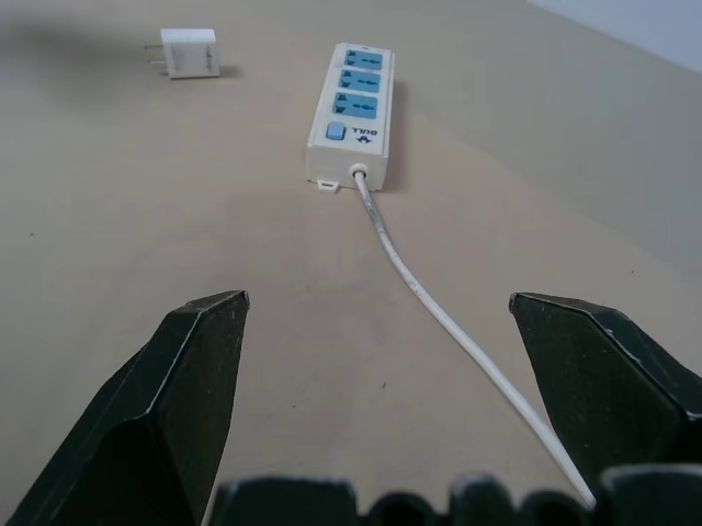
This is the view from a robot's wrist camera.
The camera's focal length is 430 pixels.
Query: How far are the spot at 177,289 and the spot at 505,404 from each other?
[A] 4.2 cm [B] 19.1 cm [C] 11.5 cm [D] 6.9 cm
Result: B
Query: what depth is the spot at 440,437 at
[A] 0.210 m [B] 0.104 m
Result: A
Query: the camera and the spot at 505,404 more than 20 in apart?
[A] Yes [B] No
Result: B
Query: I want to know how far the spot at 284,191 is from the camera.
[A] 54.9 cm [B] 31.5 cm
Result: B
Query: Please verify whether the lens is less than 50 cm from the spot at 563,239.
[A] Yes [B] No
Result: A
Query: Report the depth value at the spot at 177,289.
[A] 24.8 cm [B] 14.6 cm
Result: A
